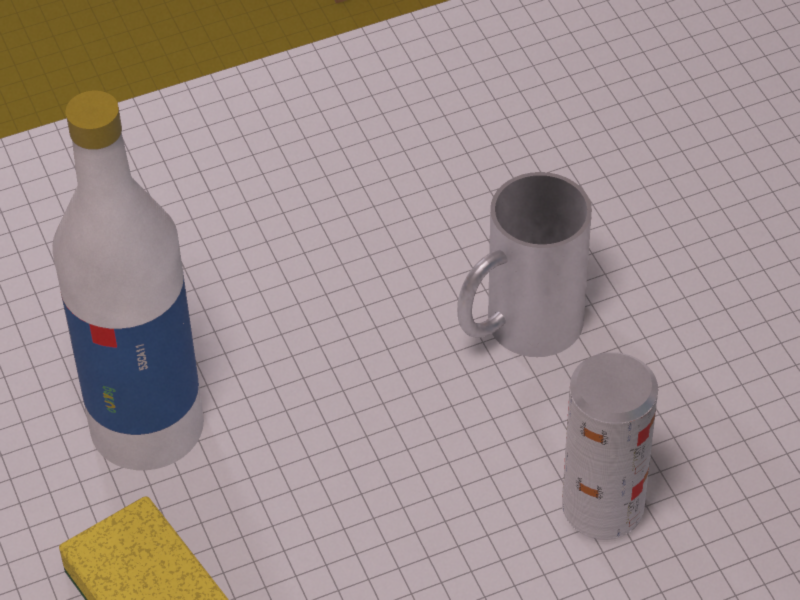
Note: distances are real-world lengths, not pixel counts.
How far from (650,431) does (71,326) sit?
36.1cm

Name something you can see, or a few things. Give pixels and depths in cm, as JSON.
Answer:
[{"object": "can", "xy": [608, 444], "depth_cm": 137.2}, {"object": "bottle", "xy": [125, 301], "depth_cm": 136.1}]

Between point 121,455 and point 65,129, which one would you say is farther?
point 65,129

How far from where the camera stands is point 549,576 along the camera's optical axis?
1439 mm

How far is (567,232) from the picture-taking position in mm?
1533

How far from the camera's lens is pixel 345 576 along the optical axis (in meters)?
1.44

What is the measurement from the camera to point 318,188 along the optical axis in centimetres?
165.1

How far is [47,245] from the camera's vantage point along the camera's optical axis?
5.317 ft

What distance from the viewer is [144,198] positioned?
4.418 ft

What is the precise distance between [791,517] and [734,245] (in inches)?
9.08

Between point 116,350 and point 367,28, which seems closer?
point 116,350

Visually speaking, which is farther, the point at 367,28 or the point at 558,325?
the point at 367,28

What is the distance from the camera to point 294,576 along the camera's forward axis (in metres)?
1.44

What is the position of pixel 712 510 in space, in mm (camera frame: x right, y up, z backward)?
(201, -136, -1469)

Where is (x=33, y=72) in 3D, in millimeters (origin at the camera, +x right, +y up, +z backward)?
(-442, 275, -2751)

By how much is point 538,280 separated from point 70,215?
1.051ft

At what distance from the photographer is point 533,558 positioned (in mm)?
1448

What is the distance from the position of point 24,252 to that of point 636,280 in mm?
433
